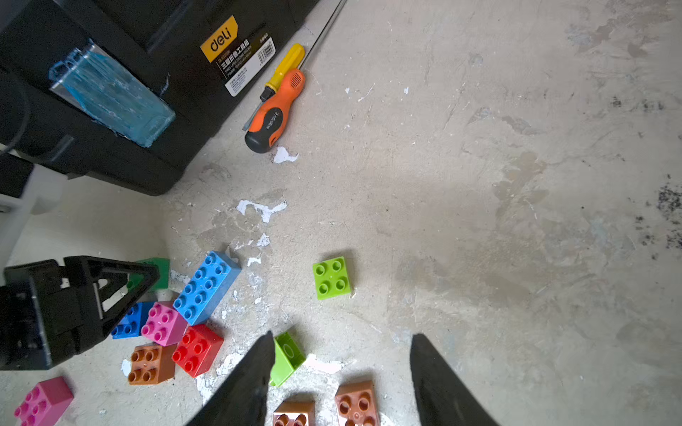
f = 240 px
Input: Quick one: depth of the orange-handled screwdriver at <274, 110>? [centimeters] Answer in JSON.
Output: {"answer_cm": 27.3}
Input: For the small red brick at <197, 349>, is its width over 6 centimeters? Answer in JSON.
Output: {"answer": false}
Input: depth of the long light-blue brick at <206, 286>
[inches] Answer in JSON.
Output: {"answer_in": 9.5}
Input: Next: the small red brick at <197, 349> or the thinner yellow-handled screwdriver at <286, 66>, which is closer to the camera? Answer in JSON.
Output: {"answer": "small red brick"}
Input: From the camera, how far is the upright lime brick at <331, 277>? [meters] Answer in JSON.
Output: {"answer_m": 0.226}
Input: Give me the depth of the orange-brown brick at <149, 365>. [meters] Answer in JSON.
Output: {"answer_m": 0.233}
